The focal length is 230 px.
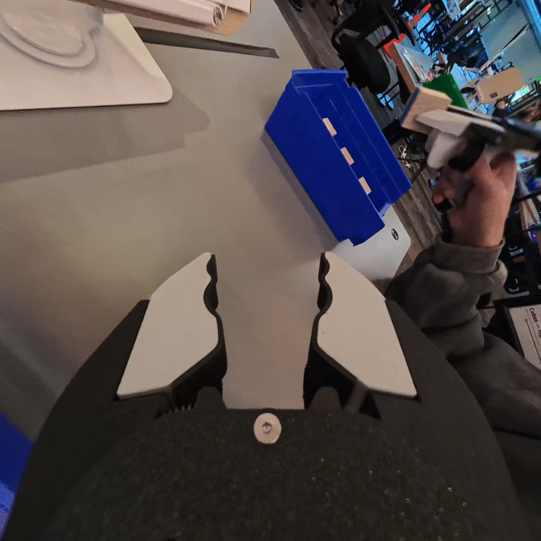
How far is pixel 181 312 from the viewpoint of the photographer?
8.4 centimetres

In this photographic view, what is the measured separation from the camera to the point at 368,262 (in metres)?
0.510

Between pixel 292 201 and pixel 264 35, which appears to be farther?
pixel 264 35

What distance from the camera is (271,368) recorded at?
30.1 cm

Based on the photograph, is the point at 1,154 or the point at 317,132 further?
the point at 317,132

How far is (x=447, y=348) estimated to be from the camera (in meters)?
0.386

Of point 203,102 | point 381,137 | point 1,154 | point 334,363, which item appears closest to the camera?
point 334,363

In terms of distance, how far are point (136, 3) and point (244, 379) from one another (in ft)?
1.180

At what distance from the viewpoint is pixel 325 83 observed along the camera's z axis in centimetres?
44.7

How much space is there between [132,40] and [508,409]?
73.4cm

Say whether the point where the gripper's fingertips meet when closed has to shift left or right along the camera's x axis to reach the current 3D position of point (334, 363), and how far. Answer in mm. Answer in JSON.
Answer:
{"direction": "right", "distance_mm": 20}

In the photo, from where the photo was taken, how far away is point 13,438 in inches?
5.94

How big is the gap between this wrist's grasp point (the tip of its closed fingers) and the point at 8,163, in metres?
0.258

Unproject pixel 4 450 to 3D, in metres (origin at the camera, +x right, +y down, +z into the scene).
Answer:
(-0.152, 0.103, 0.130)

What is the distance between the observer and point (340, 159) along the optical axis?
36.3 centimetres

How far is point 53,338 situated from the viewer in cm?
19.1

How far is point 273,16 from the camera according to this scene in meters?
0.564

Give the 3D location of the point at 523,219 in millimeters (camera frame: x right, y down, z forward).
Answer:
(2704, -549, 2424)

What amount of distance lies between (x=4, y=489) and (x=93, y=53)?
1.316 ft

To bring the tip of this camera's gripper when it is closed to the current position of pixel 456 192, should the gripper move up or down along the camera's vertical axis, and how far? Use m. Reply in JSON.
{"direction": "up", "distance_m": 0.102}

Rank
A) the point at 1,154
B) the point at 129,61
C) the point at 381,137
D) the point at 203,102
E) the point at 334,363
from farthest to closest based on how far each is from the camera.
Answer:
the point at 381,137 > the point at 203,102 > the point at 129,61 > the point at 1,154 > the point at 334,363

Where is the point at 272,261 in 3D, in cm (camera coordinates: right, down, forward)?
(0.3, -1.4, 35.1)

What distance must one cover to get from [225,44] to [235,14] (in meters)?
0.233

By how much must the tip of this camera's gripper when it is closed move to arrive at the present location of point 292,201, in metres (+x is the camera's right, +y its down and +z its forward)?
(0.042, -0.118, 0.275)

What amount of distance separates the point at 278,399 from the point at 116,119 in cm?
40.0

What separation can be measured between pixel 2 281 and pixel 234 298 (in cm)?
20.7

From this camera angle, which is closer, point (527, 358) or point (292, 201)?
point (292, 201)
